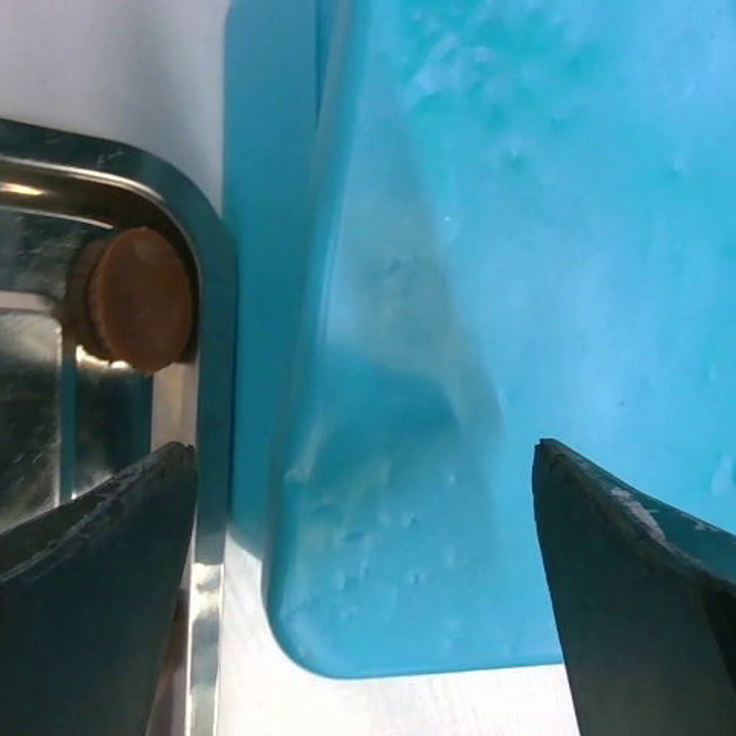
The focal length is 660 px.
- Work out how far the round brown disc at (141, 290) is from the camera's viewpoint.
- 0.172 meters
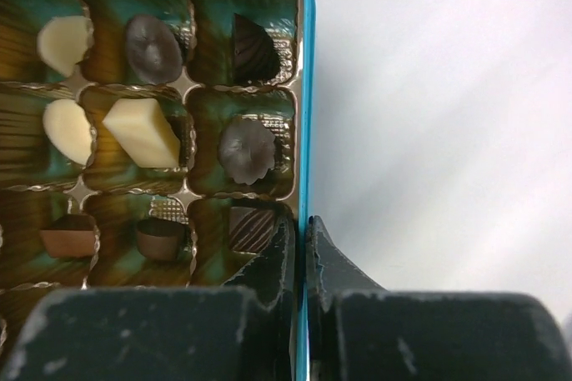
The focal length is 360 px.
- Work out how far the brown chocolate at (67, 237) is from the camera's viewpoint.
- 0.176 meters
